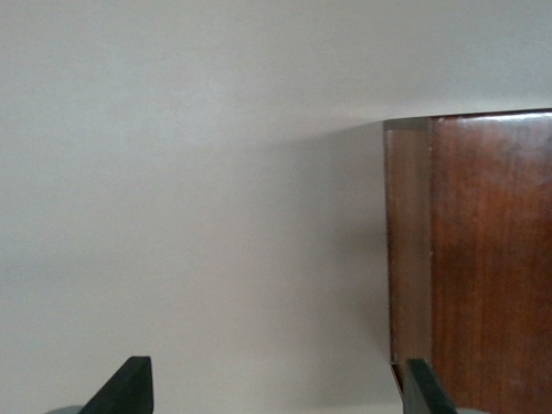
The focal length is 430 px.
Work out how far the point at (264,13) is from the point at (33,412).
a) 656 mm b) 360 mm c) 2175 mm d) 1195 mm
a)

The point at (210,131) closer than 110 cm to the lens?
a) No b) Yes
b)

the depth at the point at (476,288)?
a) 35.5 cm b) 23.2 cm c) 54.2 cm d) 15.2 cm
a)

